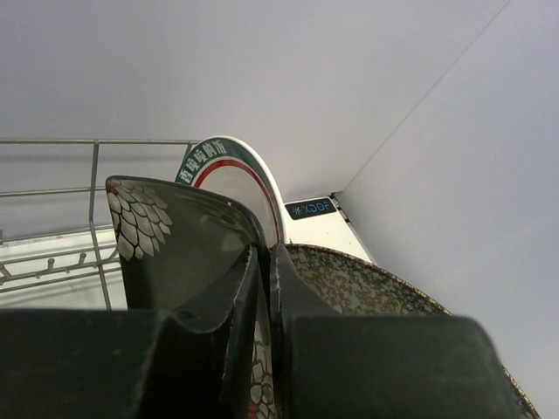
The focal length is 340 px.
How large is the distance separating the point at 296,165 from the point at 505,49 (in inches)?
12.57

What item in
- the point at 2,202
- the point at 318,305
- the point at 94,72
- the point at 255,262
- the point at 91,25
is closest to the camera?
the point at 318,305

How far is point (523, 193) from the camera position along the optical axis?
45.7 cm

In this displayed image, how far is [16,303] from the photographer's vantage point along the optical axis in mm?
336

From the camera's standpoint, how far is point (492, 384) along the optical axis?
0.03 meters

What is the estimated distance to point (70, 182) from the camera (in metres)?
0.35

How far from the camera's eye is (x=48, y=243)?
37.9 cm

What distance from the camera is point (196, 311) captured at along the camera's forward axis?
7.7 centimetres

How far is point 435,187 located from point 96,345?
584mm

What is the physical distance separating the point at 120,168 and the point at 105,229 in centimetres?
9.2

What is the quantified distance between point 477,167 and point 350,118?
0.652 feet

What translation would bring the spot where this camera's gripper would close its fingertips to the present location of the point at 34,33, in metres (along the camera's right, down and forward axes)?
(-0.160, -0.140, 0.081)

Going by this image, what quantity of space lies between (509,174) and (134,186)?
478mm

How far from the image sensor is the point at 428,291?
1.912ft

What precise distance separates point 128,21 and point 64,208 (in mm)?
221

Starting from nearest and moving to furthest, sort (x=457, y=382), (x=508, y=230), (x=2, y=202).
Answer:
(x=457, y=382) < (x=2, y=202) < (x=508, y=230)

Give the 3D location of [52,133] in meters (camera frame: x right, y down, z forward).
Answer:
(-0.199, -0.071, 0.296)

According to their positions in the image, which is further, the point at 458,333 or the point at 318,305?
the point at 318,305

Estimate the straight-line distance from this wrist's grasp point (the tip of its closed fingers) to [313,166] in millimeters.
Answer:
423

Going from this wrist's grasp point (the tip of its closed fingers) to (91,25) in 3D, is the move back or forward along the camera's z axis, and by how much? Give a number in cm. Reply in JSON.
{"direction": "forward", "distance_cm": 9.2}

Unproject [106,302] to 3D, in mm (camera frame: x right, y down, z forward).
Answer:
(-188, 96, 369)

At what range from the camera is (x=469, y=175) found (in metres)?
0.51

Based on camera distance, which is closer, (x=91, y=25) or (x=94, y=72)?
(x=91, y=25)

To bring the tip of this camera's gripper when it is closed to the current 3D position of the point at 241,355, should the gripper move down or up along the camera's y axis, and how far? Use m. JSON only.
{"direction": "down", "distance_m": 0.019}

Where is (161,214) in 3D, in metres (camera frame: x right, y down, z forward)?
(-0.076, 0.000, 0.218)

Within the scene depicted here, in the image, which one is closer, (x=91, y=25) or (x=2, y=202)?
(x=91, y=25)

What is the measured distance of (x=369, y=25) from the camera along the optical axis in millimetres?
364
